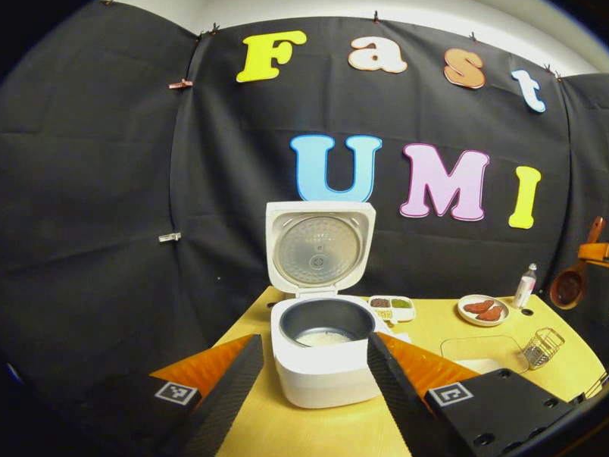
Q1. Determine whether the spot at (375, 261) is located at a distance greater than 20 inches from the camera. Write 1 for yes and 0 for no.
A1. 1

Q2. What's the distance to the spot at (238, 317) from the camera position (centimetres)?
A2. 102.9 centimetres.

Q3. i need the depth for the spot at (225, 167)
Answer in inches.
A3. 33.7 inches.

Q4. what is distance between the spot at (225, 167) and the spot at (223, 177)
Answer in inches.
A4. 1.8 inches.

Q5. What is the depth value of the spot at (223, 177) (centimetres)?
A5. 87.2 centimetres.

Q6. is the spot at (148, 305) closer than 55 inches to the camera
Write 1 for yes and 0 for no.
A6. 1

